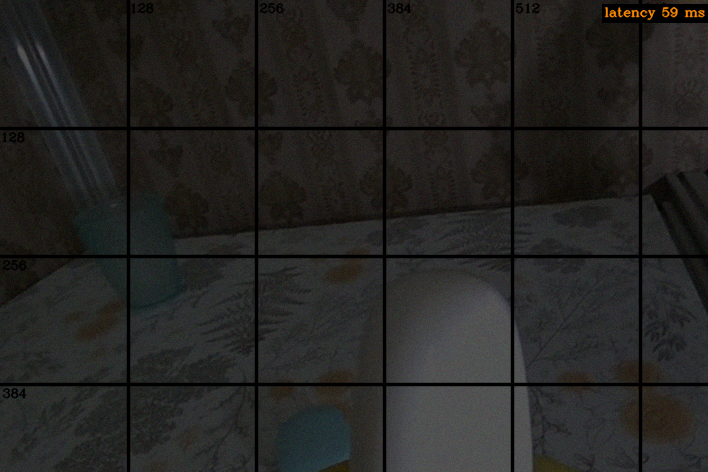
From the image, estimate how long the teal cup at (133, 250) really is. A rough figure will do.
112 millimetres

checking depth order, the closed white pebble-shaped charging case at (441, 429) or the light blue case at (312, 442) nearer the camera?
the closed white pebble-shaped charging case

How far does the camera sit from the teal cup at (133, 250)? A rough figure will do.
539 millimetres

